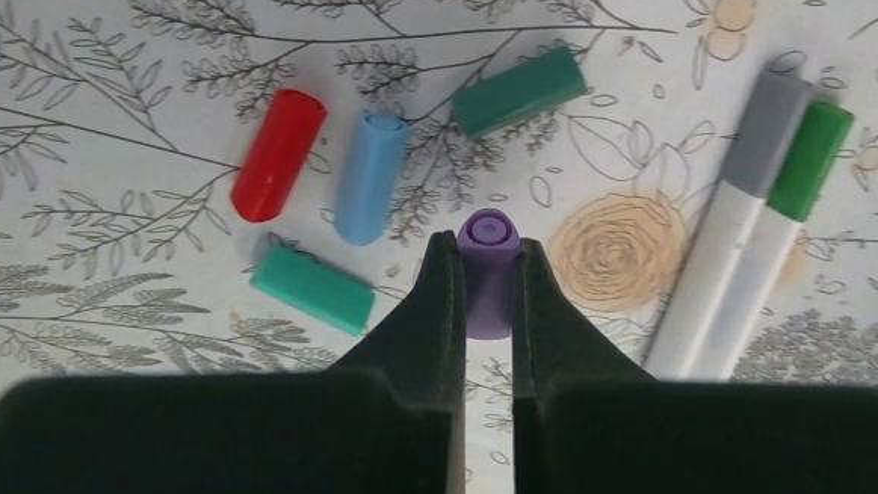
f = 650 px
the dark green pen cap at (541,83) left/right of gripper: right
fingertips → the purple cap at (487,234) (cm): 1.6
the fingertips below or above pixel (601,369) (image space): above
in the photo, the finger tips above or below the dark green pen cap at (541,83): below
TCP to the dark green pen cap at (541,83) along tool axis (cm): 3.0
